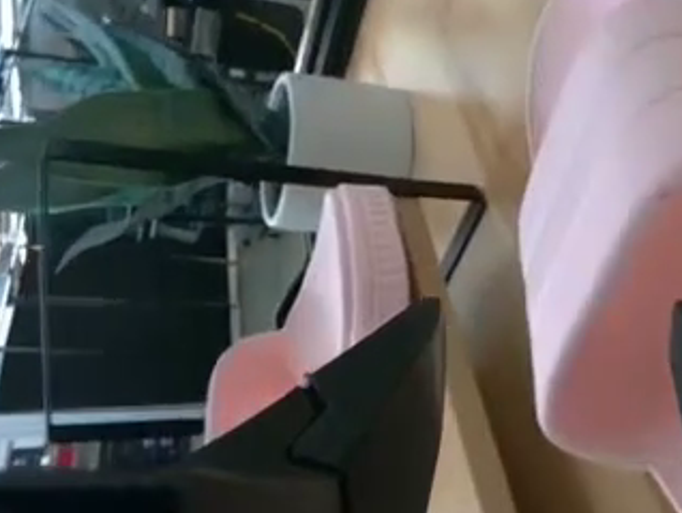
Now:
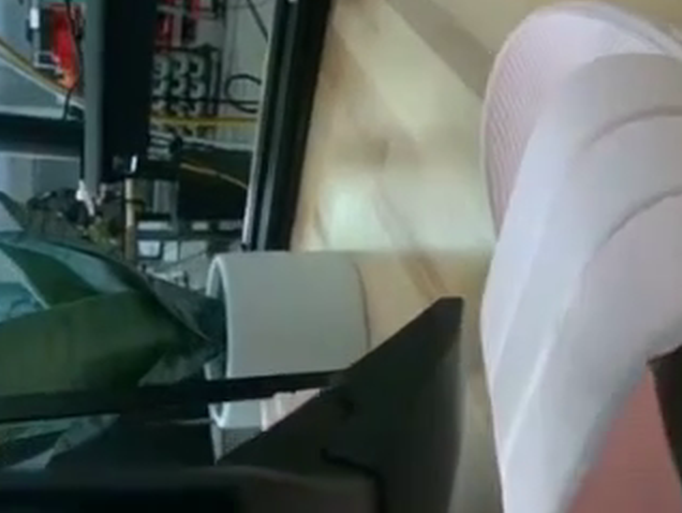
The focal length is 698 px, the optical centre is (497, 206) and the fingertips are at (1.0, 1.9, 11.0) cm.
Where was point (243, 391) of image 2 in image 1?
[308, 178]
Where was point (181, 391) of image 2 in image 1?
[258, 169]
